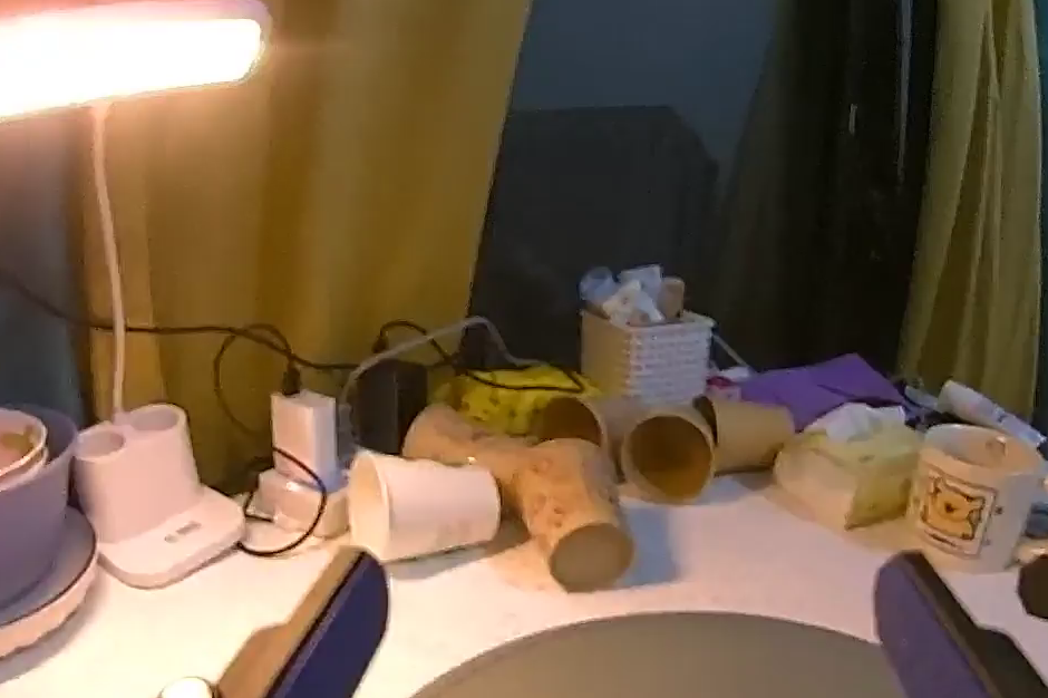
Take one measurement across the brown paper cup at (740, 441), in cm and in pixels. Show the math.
Physical size ~ 6.0 cm
Edge pixels: (737, 471), (746, 402)
Apparent size = sqrt((746 - 737)**2 + (471 - 402)**2) = 70 px
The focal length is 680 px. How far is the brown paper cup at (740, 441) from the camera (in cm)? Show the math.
Distance = focal length * physical size / apparent size = 680 * 6.0 / 70 = 58.3 cm
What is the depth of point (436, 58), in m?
0.459
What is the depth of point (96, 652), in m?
0.255
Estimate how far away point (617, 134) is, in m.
0.951
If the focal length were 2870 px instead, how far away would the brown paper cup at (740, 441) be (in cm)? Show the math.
Distance = focal length * physical size / apparent size = 2870 * 6.0 / 70 = 246.0 cm
